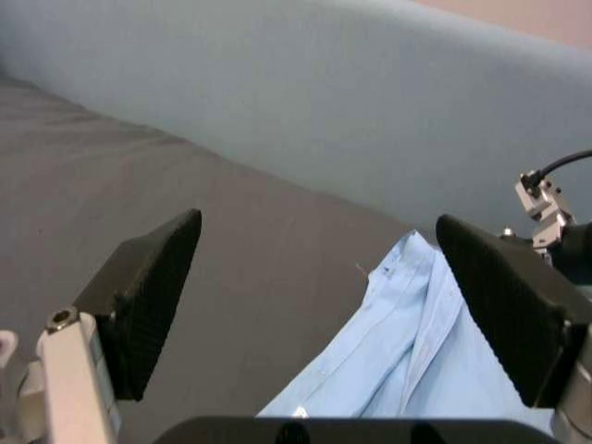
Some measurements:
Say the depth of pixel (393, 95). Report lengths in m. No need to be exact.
0.69

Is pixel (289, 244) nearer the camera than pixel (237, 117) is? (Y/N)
Y.

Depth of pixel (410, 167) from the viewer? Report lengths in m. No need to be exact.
0.73

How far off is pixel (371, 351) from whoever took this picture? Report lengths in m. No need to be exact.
0.39

